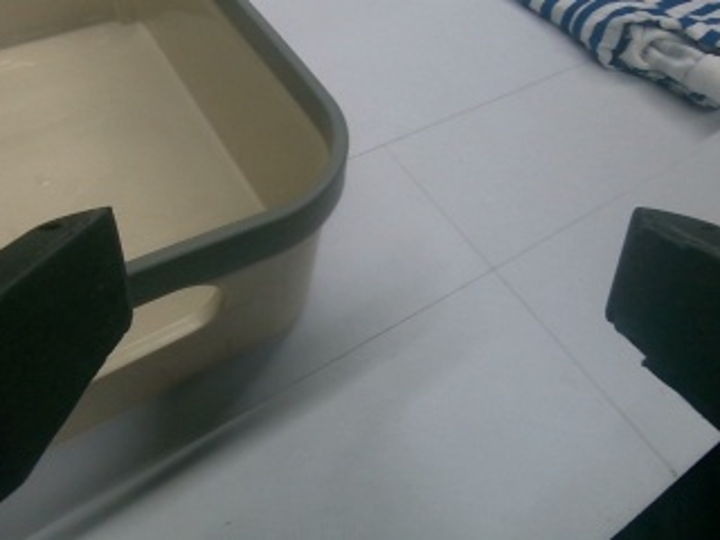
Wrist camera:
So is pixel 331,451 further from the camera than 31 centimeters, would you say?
nope
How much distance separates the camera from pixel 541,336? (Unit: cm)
21.8 centimeters
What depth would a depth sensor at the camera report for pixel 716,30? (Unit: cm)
31.1 centimeters
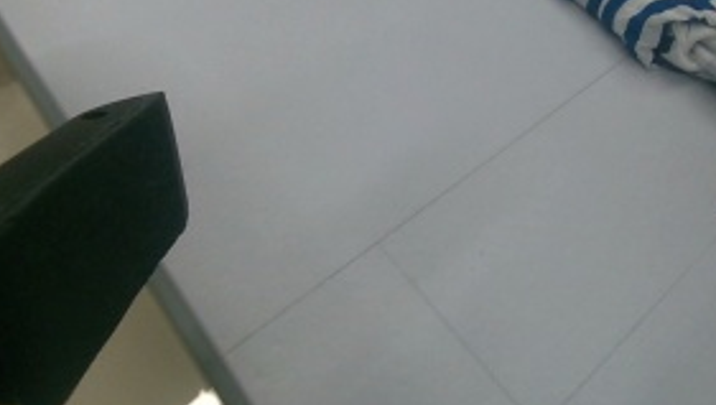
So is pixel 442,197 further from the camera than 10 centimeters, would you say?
yep
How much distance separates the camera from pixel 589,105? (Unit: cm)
26.2 centimeters
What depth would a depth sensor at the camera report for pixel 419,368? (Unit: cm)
20.7 centimeters
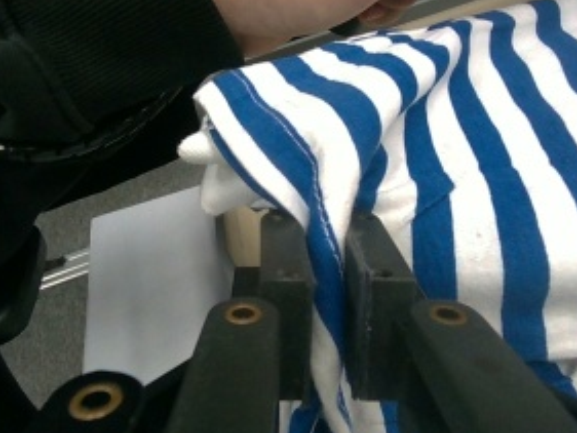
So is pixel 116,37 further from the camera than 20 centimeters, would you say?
nope
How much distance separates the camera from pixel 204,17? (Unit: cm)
16.2 centimeters
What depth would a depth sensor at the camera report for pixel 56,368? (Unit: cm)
107.9 centimeters
